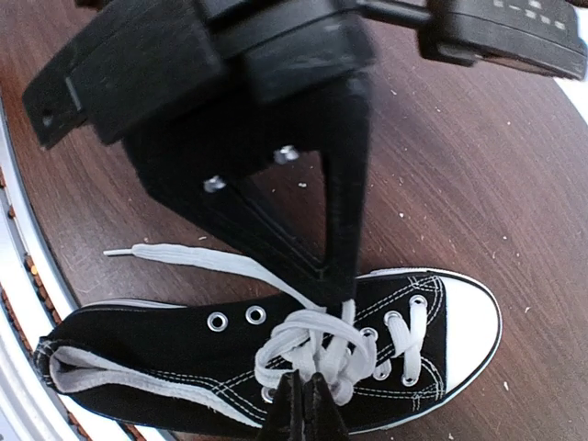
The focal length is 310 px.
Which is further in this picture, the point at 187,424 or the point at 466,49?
the point at 187,424

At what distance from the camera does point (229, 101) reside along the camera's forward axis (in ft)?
0.213

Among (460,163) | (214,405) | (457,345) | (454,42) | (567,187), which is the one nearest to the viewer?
(454,42)

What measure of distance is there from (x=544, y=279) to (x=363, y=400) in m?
0.221

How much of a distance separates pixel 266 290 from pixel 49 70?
6.01 inches

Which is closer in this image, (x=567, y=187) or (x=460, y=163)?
(x=460, y=163)

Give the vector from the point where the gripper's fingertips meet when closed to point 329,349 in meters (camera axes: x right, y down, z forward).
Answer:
(0.009, -0.009, 0.009)

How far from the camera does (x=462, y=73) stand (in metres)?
0.296

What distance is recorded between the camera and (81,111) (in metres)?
0.043

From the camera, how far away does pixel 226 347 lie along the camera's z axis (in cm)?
12.4

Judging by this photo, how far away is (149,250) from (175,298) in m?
0.031

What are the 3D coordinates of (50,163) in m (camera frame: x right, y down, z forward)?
(-0.171, -0.038, 0.165)

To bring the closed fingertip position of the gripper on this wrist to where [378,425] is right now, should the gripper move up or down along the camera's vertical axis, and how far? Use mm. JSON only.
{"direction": "down", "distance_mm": 55}

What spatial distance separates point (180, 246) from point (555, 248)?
0.340 m

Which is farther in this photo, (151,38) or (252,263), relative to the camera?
(252,263)

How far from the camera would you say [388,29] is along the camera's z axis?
0.289 metres

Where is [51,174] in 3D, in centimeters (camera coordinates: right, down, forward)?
(-16.6, -3.0, 16.3)

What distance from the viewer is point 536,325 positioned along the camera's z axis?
208mm

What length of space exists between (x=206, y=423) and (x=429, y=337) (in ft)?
0.384

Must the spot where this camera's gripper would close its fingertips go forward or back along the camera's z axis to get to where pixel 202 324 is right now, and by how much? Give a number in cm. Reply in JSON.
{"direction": "forward", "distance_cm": 3.4}

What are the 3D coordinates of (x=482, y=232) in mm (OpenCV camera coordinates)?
(149, 12, 223)

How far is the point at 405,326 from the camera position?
0.137m

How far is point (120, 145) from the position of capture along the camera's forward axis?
7.12 inches

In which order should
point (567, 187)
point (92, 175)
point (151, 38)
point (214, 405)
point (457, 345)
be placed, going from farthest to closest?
point (567, 187), point (92, 175), point (457, 345), point (214, 405), point (151, 38)

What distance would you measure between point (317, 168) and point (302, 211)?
0.109ft

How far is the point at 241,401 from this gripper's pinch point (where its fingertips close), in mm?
36

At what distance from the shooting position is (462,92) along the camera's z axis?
11.09 inches
